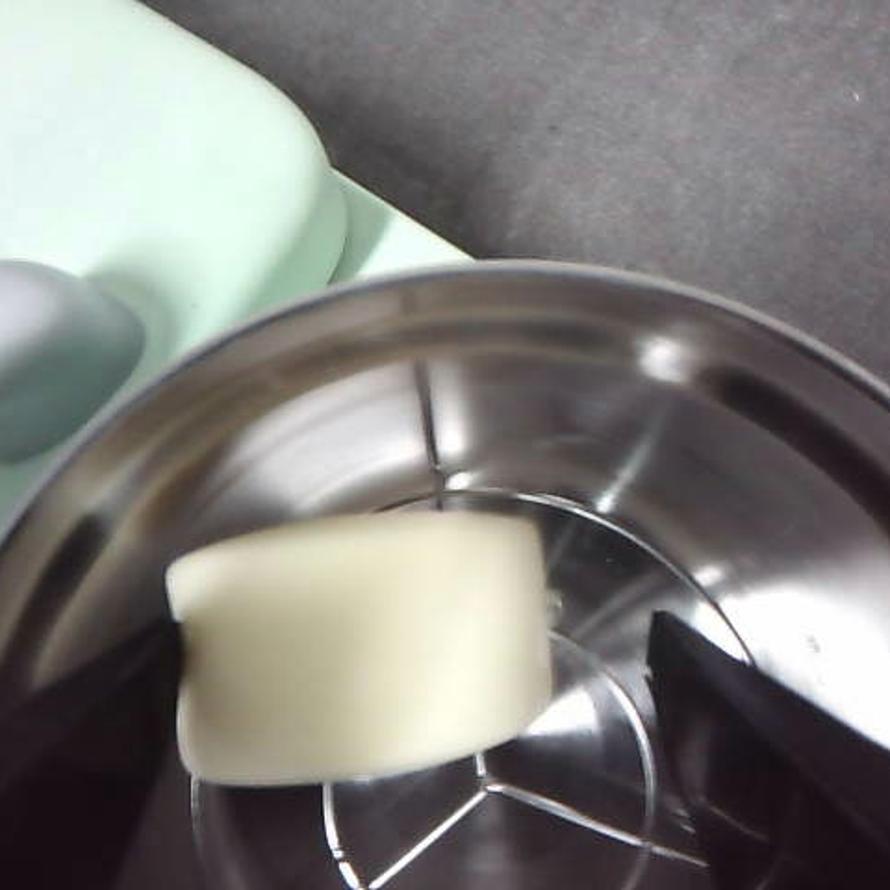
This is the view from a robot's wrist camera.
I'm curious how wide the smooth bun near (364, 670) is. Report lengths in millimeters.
36 millimeters
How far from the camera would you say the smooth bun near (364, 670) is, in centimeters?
11.6 centimeters
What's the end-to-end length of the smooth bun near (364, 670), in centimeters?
5.5 centimeters
